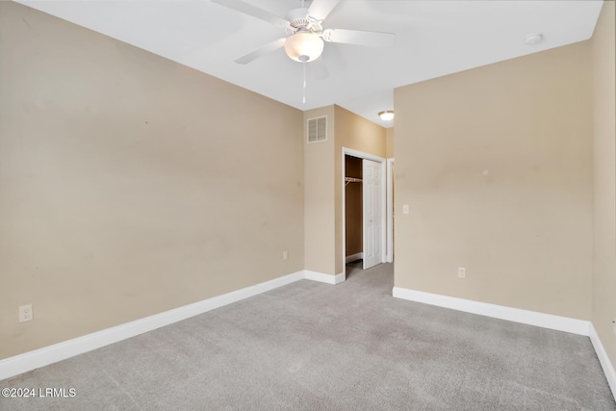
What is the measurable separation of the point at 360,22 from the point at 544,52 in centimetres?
196

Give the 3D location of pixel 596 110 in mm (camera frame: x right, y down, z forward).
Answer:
(2501, -827, 2525)

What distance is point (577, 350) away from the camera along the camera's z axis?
8.02ft

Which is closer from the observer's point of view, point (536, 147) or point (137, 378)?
point (137, 378)

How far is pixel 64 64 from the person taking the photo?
242cm

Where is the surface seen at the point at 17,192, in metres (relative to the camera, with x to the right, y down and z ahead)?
(-2.18, -0.09, 2.19)

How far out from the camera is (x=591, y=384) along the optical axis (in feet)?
6.57

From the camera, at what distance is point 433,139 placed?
11.7ft

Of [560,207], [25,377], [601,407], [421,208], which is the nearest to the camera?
[601,407]

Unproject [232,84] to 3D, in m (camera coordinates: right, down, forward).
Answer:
(-0.96, -1.55, 3.71)

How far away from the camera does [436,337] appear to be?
2.72 meters

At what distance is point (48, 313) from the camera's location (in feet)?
7.61

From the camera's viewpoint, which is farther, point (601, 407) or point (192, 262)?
point (192, 262)

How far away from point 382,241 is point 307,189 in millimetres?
2090

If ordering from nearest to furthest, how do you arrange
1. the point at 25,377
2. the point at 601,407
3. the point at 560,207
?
1. the point at 601,407
2. the point at 25,377
3. the point at 560,207

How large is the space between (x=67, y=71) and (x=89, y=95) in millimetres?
215

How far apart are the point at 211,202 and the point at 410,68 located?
2763mm

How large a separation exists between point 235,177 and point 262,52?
5.85ft

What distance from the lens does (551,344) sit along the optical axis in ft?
8.45

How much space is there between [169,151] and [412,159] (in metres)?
2.88

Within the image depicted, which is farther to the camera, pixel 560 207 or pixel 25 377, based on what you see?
pixel 560 207

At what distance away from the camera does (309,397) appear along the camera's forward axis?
1912 mm

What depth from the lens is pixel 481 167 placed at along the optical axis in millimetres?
3246
